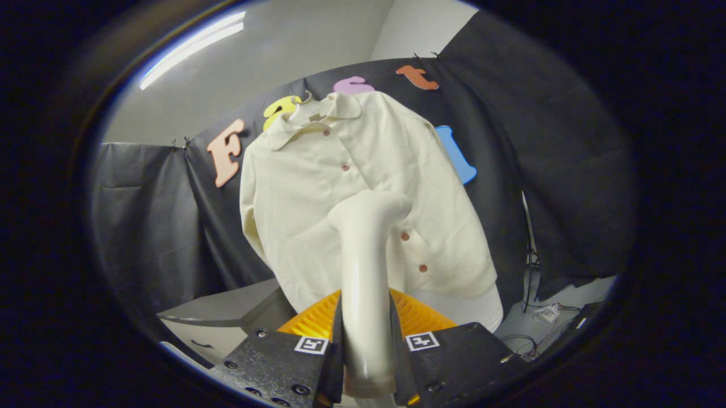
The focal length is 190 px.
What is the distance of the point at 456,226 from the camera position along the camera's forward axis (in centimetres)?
30.8

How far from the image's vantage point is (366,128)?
0.351 m

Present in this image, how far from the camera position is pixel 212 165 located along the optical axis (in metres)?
0.643

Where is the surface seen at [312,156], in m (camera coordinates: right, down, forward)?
(-0.106, -0.122, 0.337)

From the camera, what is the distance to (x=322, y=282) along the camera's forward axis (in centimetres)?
29.2

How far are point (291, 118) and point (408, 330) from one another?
1.552 feet

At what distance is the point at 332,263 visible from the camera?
11.85 inches

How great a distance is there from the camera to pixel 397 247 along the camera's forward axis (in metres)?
0.301

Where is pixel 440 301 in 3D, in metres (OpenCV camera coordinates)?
(0.136, 0.192, 0.287)

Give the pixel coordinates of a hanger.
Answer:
[299, 107]

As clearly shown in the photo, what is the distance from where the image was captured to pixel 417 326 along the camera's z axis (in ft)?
0.269

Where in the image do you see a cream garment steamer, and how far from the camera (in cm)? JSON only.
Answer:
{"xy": [366, 266], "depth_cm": 12.2}

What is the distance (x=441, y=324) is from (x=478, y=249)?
269mm

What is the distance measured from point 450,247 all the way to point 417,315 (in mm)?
241

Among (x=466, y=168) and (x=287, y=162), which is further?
(x=466, y=168)

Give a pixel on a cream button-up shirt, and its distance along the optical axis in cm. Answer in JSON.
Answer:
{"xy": [317, 187], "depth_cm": 32.7}

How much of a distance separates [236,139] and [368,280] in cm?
91.5

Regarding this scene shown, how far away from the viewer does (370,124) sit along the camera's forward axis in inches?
13.90

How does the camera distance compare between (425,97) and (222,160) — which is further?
(425,97)

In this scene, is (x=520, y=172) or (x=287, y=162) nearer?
(x=287, y=162)
